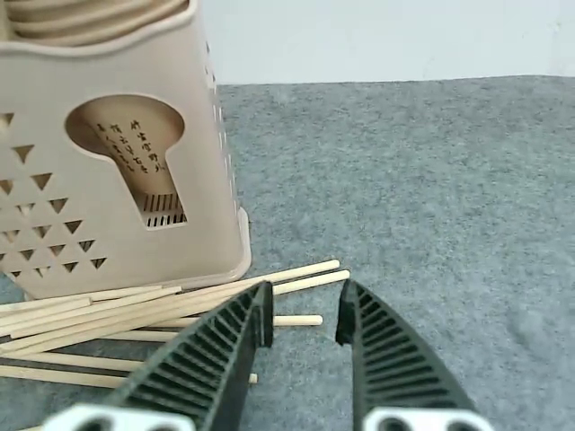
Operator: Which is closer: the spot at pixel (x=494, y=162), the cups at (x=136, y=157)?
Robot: cups at (x=136, y=157)
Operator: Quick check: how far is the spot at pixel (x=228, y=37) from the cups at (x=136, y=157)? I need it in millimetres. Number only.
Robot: 281
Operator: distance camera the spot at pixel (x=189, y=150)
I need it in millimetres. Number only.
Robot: 189
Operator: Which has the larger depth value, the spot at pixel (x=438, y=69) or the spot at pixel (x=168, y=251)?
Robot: spot at pixel (x=438, y=69)
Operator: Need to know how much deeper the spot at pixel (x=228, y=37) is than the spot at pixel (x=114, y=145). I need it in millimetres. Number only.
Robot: 235
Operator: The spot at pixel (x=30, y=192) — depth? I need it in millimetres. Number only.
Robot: 190
